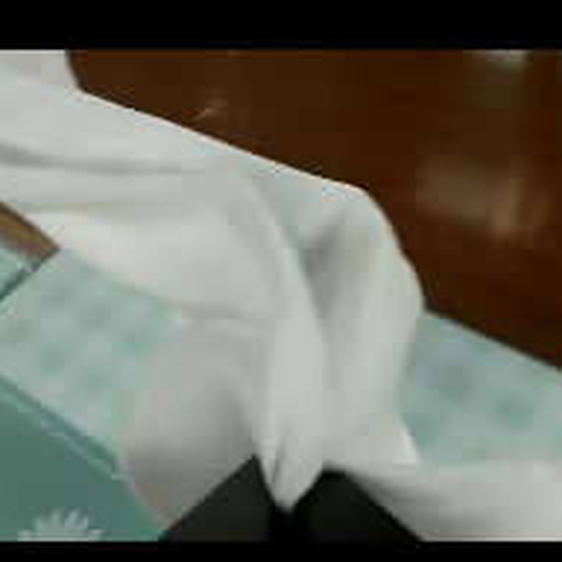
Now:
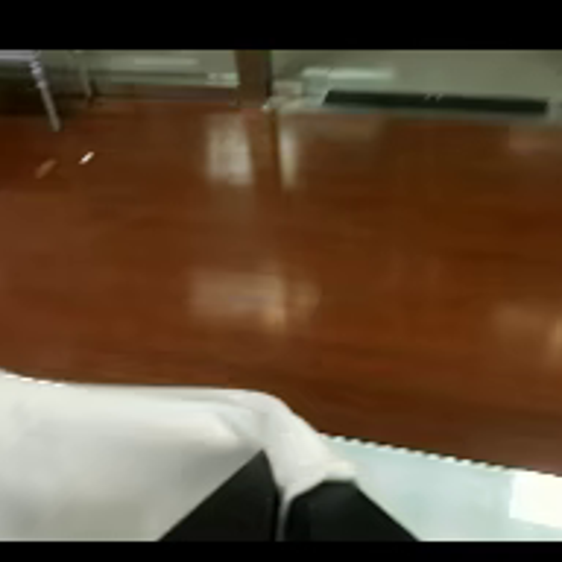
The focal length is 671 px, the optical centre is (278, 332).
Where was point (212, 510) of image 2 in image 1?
on the gripper
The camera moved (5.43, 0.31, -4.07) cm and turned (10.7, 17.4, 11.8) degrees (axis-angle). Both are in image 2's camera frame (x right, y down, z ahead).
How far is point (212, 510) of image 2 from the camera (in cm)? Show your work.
Same point in image 1: it moves with the camera, so can't triangulate
Depth by eye ≈ 14.6 cm
